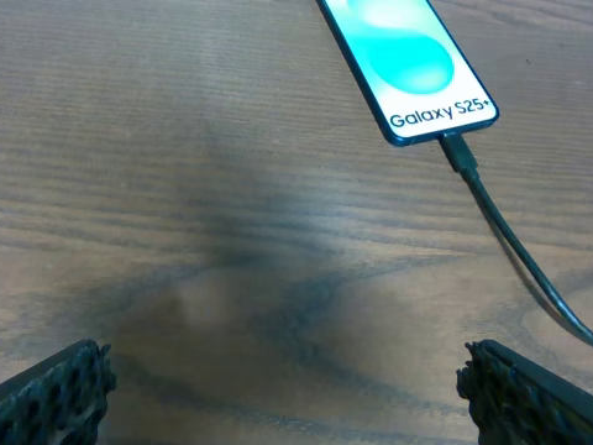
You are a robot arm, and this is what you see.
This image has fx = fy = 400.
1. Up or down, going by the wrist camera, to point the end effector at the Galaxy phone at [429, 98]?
up
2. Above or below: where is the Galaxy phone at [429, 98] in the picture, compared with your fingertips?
above
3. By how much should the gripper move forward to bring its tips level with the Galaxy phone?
17.7 cm
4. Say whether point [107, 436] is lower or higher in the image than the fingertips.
lower
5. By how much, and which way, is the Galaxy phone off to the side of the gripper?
8.8 cm to the right
